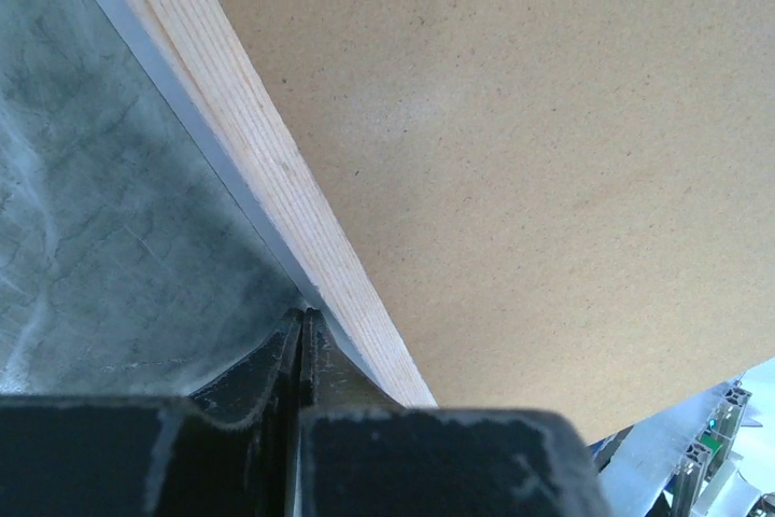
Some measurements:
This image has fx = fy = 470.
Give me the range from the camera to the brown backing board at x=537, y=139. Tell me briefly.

0.158m or so.

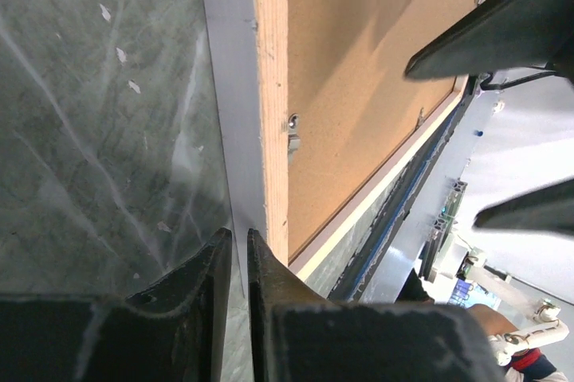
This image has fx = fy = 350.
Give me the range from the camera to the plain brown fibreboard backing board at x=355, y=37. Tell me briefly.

0.163m or so.

